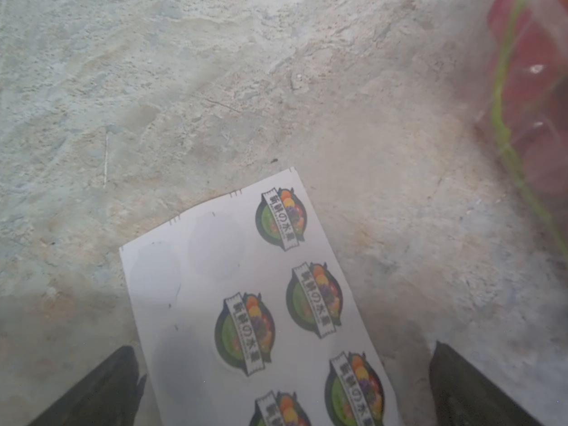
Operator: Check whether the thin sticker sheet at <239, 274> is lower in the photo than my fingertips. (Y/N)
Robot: N.
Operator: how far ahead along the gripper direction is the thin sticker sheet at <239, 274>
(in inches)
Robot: 0.8 inches.
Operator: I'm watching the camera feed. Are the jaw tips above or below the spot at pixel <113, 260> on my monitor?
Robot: Below.
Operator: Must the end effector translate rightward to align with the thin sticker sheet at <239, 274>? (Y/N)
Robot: N.
